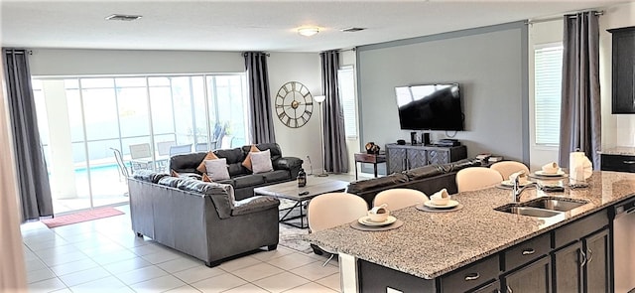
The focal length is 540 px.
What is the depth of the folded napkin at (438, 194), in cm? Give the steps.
Edge pixels: (429, 197), (449, 195)
Actual size ≈ 13.6 cm
Apparent size = √((449 - 429)² + (197 - 195)²) = 20 px
Distance = focal length · actual size / apparent size = 540 · 13.6 / 20 = 367.2 cm
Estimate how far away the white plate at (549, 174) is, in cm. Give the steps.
Edge pixels: (534, 173), (565, 174)
Actual size ≈ 25.9 cm
Apparent size = √((565 - 534)² + (174 - 173)²) = 31 px
Distance = focal length · actual size / apparent size = 540 · 25.9 / 31 = 451.2 cm
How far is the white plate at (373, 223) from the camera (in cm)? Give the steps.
Edge pixels: (357, 221), (396, 220)
Actual size ≈ 23.8 cm
Apparent size = √((396 - 357)² + (221 - 220)²) = 39 px
Distance = focal length · actual size / apparent size = 540 · 23.8 / 39 = 329.5 cm
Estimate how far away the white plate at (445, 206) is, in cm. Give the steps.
Edge pixels: (423, 205), (459, 203)
Actual size ≈ 24.6 cm
Apparent size = √((459 - 423)² + (205 - 203)²) = 36 px
Distance = focal length · actual size / apparent size = 540 · 24.6 / 36 = 369.0 cm
